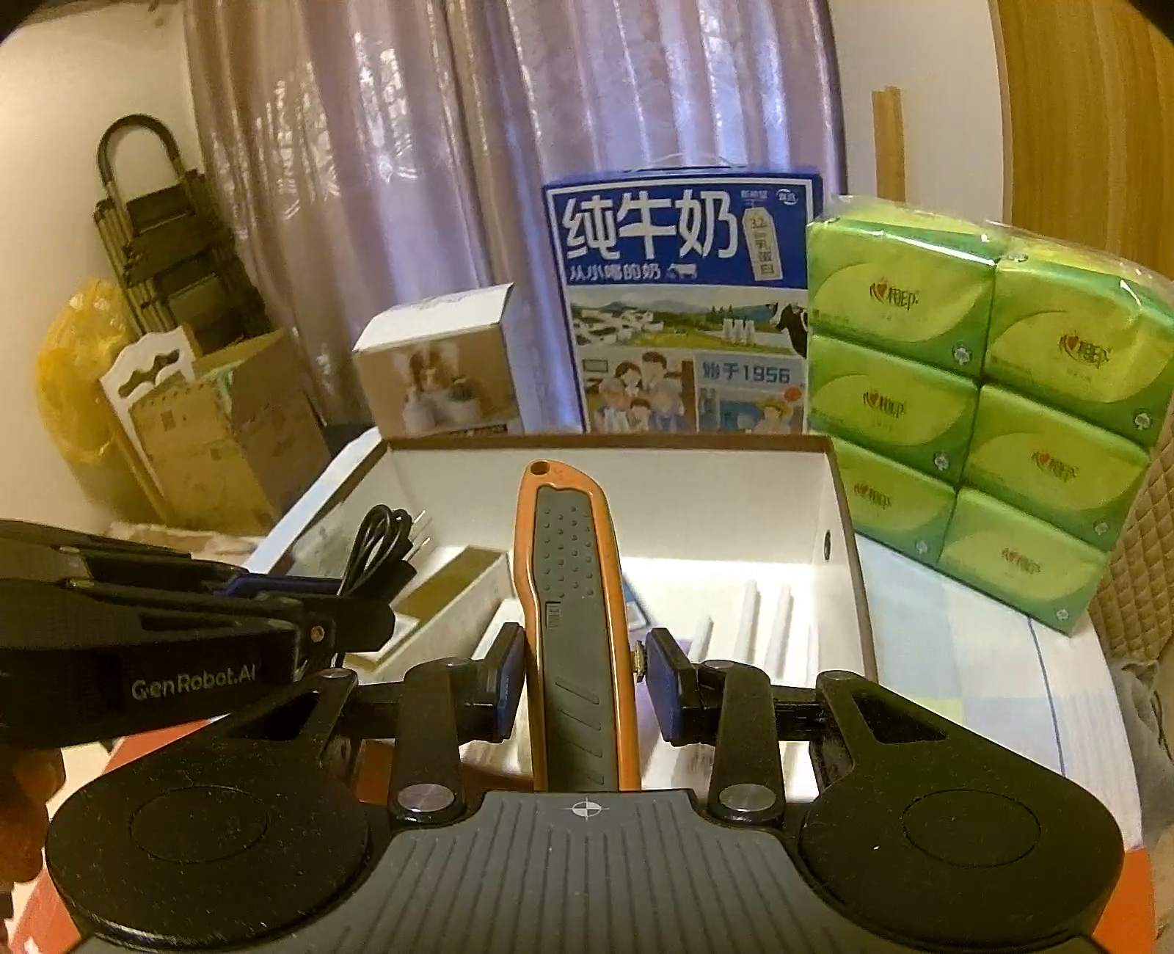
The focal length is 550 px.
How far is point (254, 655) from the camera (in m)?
0.103
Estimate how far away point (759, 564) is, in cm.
41.0
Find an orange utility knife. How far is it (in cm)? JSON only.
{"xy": [571, 624], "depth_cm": 13.9}
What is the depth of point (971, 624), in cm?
32.5
